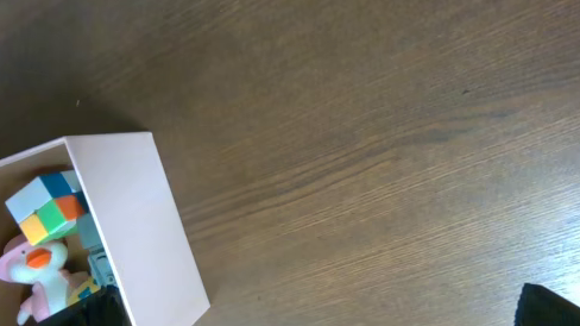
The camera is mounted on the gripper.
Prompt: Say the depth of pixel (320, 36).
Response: Maybe 33.6 cm.

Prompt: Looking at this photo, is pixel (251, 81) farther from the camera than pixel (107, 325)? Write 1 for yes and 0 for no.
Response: 1

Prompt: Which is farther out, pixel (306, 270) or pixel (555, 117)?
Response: Pixel (306, 270) is the more distant one.

